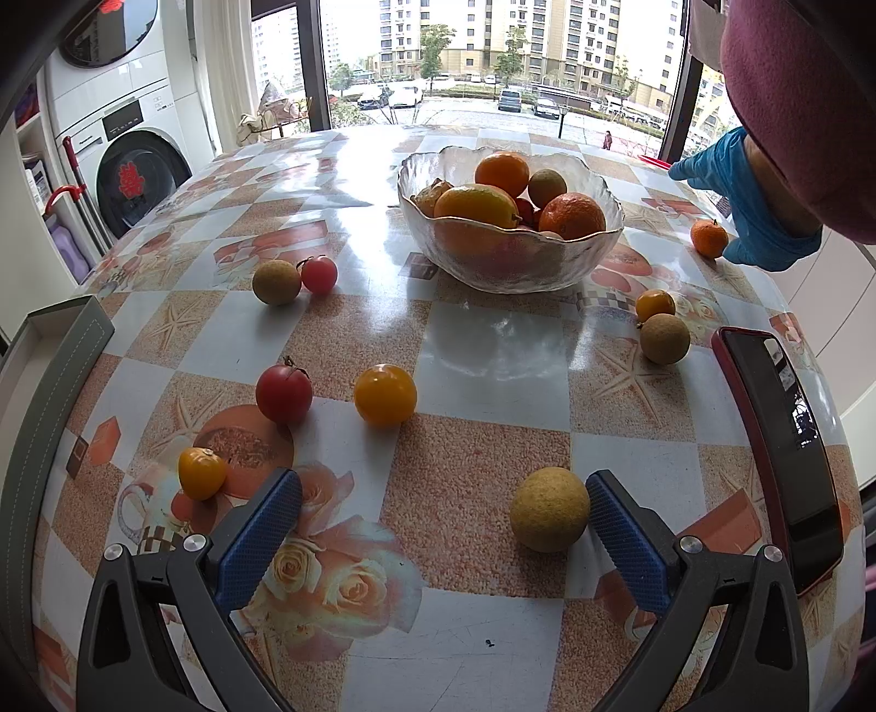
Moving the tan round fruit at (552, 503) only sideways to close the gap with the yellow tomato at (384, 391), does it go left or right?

left

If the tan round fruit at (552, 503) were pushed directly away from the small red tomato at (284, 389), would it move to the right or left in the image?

right

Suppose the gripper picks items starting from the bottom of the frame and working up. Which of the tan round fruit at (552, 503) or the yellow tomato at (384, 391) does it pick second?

the yellow tomato

